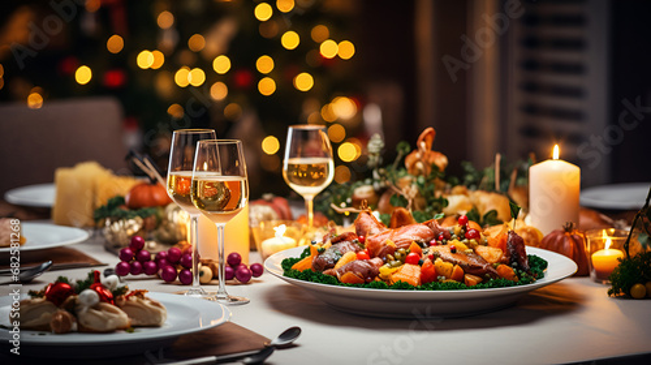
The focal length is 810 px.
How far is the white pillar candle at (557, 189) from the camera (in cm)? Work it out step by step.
Opposite edges: (555, 143), (553, 231)
Real size ≈ 18.7 cm
Size in pixels = sqrt((555 - 553)^2 + (231 - 143)^2) = 88 px
Depth = focal length * real size / size in pixels = 810 * 18.7 / 88 = 172.1 cm
